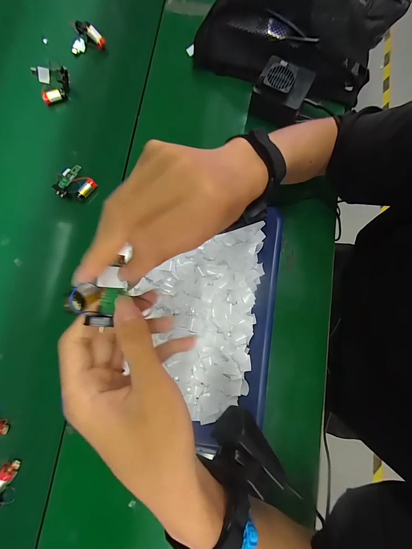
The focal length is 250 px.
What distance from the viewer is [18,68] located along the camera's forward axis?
1.476ft

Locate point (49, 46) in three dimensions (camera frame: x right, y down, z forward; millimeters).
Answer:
(-281, -409, 449)

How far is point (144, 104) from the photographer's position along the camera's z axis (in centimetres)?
53.4

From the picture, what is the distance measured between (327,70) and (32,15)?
51.8 cm

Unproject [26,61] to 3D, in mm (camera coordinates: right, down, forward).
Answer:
(-324, -384, 451)

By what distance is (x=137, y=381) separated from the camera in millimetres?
152

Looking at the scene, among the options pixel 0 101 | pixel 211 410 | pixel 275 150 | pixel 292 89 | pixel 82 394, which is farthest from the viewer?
pixel 0 101

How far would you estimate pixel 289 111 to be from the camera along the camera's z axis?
39.1 centimetres

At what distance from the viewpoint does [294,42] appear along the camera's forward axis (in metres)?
0.357

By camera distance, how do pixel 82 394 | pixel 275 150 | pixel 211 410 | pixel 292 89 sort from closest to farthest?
pixel 82 394 < pixel 275 150 < pixel 211 410 < pixel 292 89

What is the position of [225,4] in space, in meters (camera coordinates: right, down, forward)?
(0.030, -0.413, 0.382)

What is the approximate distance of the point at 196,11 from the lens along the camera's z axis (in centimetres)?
48.0

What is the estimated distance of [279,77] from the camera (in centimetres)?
36.9

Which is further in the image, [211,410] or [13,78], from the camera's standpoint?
[13,78]

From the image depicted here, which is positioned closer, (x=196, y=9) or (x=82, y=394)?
(x=82, y=394)

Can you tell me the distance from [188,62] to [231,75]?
90 millimetres

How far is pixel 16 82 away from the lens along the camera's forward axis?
45.9cm

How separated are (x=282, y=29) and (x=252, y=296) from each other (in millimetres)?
399

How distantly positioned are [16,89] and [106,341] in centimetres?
55.6

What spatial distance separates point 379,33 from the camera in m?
0.831

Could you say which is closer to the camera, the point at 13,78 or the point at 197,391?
the point at 197,391

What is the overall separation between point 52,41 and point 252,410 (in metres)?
0.687

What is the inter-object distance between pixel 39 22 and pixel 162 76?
0.218 m
